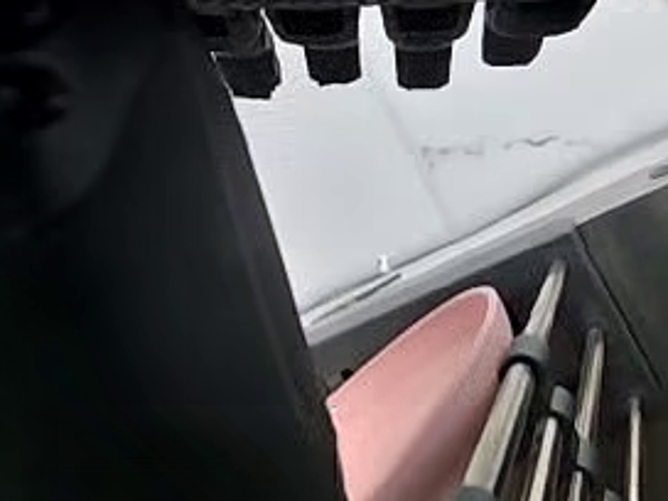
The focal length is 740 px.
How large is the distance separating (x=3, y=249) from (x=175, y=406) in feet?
0.059

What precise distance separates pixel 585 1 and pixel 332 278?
41.3 centimetres

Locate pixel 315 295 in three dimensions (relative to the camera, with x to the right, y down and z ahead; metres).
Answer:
(-0.012, 0.030, 0.507)

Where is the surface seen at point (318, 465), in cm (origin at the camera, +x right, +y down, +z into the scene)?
(-0.1, 2.1, 7.4)

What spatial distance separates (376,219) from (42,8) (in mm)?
426

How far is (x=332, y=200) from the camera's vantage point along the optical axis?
0.487m

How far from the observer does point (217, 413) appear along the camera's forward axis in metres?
0.064

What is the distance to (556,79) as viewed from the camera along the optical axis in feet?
1.373

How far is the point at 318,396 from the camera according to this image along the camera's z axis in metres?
0.075

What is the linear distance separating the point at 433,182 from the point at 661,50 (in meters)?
0.152

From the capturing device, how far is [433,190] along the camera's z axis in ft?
1.513

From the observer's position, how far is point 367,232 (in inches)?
19.06

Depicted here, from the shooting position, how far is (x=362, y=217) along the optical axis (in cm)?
48.3

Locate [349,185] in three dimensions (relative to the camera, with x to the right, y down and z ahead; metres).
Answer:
(0.011, -0.043, 0.481)

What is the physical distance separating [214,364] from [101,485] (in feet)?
0.040

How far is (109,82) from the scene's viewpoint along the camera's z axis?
0.057 metres

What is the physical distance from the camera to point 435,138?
1.486 ft
